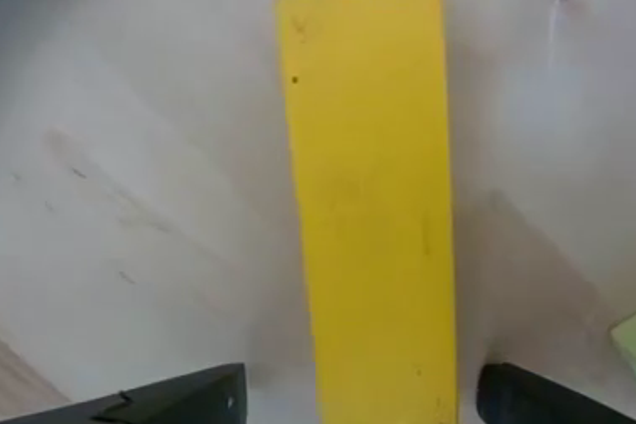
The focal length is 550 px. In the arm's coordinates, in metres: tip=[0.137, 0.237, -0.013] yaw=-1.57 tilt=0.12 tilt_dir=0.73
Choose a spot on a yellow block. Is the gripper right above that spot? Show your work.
Yellow block: at (361, 31)
Going straight down, the gripper lands at: (371, 388)
Error right in the picture ≈ -0.003 m
Error up in the picture ≈ 0.063 m
Picture right, in the arm's axes = (cos(yaw), sin(yaw)) = (cos(-1.57), sin(-1.57)) = (0.001, -1.000)
Picture up, in the arm's axes = (-sin(yaw), cos(yaw)) = (1.000, 0.001)
Move = error right * picture right + error up * picture up = -0.003 * (0.001, -1.000) + 0.063 * (1.000, 0.001) = (0.063, 0.003) m
Goal = tip + move = (0.137, 0.237) + (0.063, 0.003) = (0.200, 0.240) m
Distance to move = sqrt(0.063^2 + 0.003^2) = 0.063 m
Lined up (within 0.02 m)? 0.063 >= 0.02, so no
